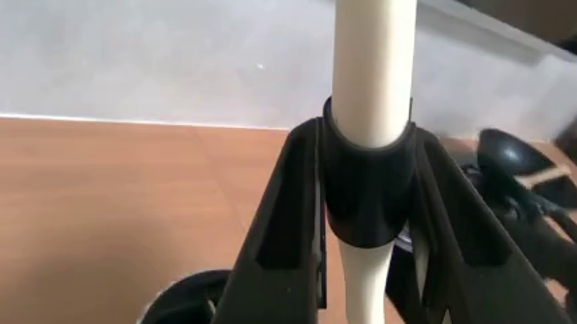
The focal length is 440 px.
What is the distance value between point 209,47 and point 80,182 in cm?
30.3

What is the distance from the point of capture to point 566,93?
52.57 inches

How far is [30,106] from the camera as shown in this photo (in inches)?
26.90

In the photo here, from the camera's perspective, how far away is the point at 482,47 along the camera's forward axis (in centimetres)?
95.6

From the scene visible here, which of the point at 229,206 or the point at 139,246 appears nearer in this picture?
the point at 139,246

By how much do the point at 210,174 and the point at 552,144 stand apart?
4.610ft

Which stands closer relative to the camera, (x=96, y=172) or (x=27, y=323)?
(x=27, y=323)

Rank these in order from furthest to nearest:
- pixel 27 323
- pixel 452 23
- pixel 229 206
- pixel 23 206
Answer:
1. pixel 452 23
2. pixel 229 206
3. pixel 23 206
4. pixel 27 323

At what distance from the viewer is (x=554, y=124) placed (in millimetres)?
1476

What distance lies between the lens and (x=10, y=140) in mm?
603

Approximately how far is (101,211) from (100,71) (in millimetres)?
240

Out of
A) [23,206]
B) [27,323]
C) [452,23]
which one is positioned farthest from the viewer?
[452,23]

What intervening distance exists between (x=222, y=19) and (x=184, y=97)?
6.48 inches

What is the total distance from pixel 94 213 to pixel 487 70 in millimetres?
925

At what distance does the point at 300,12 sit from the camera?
2.545 feet

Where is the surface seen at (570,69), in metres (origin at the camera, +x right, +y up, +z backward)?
(0.855, 0.282, -1.230)

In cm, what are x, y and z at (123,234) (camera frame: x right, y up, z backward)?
(-20.5, -9.0, -56.4)

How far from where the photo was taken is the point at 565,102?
4.550 ft

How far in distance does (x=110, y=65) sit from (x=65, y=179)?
0.665ft

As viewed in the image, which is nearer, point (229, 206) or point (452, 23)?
point (229, 206)

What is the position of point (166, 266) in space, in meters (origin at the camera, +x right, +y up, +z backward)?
(-0.150, -0.130, -0.556)

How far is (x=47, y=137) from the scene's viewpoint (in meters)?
0.631

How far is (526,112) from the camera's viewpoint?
4.306ft
